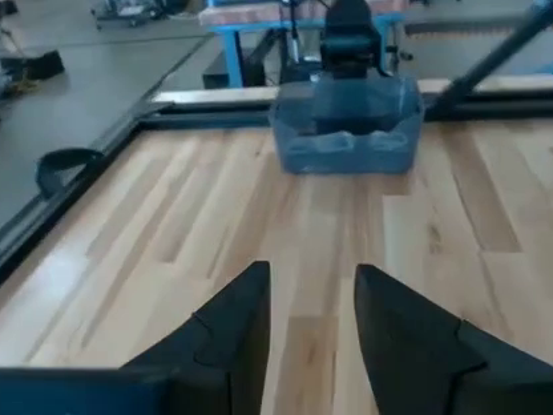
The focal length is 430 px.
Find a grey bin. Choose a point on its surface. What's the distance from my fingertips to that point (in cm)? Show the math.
Where the fingertips would meet: at (320, 286), depth ≈ 11.0 cm
Grey bin: at (329, 108), depth ≈ 68.3 cm
Ahead = object depth - fingertip depth = 68.3 - 11.0 = 57.3 cm
Right of the fingertips ≈ 6.6 cm
Down from the fingertips ≈ -18.2 cm
Total distance = √(ahead² + right² + down²) = √(57.3² + 6.6² + (-18.2)²) = 60.5 cm
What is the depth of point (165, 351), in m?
0.06
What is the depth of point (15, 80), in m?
3.98
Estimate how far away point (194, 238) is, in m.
0.50
